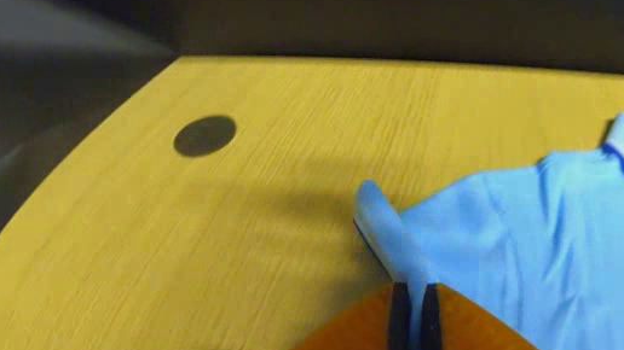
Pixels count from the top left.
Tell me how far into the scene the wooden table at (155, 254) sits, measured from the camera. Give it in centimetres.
21.1 centimeters
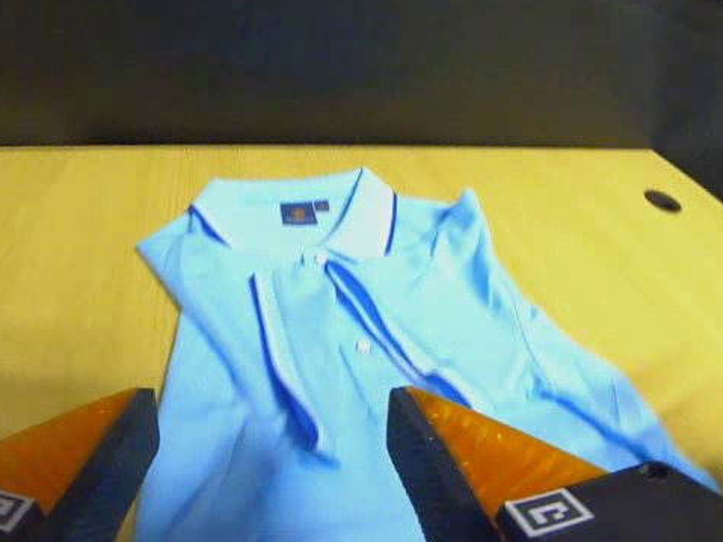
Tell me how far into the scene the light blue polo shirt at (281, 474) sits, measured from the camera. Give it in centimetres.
20.4 centimeters
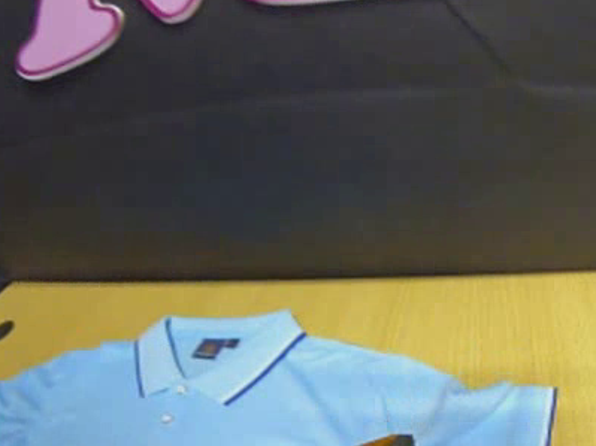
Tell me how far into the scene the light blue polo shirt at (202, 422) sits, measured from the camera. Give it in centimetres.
36.1 centimeters
